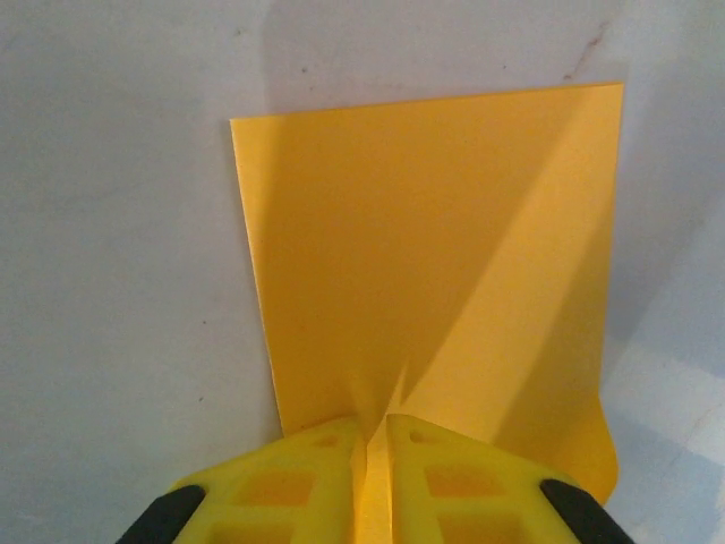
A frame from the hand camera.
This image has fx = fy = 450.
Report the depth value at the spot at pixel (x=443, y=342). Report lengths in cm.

Roughly 10 cm from the viewpoint.

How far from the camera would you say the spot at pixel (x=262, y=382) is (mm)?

That's 80 mm.

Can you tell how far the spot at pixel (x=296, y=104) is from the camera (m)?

It's 0.07 m away.

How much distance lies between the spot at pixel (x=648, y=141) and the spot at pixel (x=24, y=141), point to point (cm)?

Looks like 14 cm.

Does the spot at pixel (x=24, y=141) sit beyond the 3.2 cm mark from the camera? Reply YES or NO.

YES

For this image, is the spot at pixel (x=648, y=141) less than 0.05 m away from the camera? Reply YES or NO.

NO

